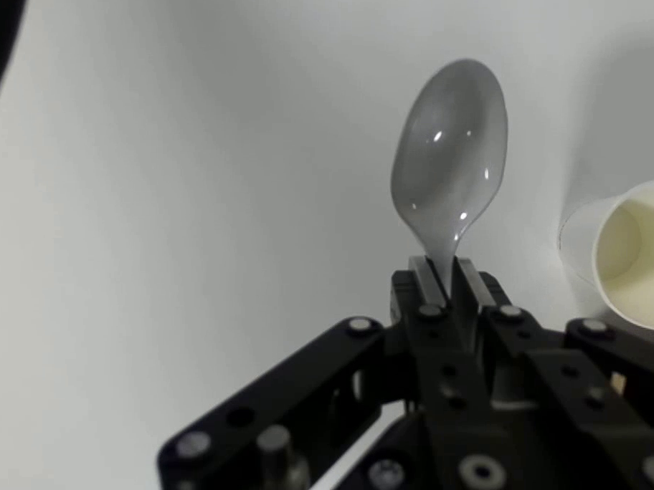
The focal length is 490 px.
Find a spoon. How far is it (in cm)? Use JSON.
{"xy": [449, 161], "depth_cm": 16.8}
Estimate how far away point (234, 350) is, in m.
0.364
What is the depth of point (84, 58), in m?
0.356
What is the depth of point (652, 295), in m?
0.291
